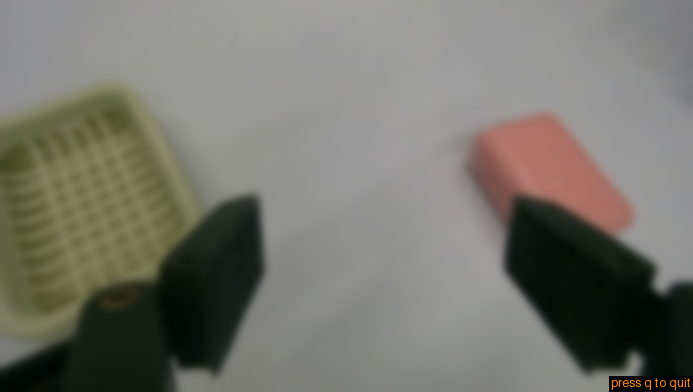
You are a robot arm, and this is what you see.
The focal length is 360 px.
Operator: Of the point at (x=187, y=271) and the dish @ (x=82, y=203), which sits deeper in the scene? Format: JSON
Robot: {"result": "dish @ (x=82, y=203)"}
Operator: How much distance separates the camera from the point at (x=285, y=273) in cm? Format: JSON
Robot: {"result_cm": 17.8}
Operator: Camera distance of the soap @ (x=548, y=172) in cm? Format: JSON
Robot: {"result_cm": 18.1}
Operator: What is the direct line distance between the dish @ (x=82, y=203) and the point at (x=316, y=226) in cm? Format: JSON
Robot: {"result_cm": 11.7}
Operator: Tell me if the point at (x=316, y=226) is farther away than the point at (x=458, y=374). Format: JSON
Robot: {"result": true}
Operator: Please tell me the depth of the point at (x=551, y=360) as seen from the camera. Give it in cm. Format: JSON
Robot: {"result_cm": 16.3}
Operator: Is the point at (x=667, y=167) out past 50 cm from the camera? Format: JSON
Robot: {"result": false}
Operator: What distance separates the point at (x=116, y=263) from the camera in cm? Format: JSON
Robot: {"result_cm": 16.0}
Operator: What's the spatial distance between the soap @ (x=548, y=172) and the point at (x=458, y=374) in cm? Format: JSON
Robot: {"result_cm": 10.9}
